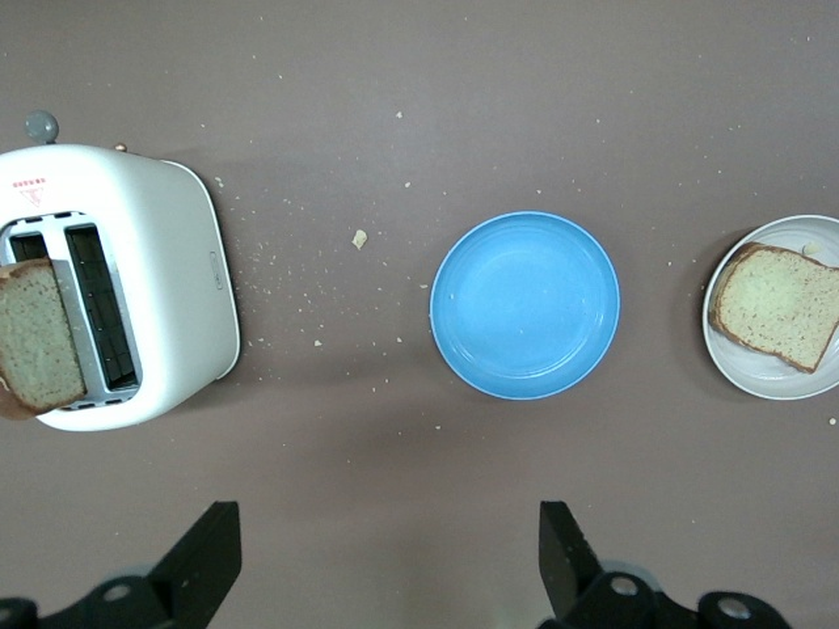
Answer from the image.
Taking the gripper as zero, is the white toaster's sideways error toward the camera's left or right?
left

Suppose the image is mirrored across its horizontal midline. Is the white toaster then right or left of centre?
left

